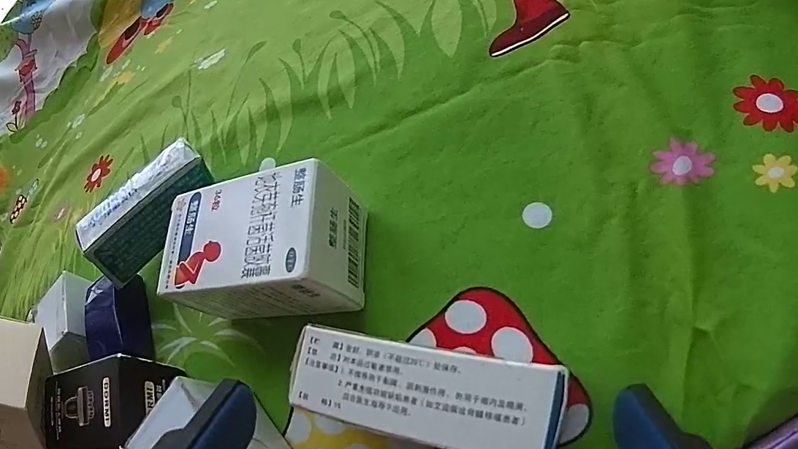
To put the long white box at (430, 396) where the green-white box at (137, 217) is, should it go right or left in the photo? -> left
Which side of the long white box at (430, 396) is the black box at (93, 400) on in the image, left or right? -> left
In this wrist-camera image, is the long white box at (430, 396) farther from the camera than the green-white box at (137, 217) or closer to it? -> closer
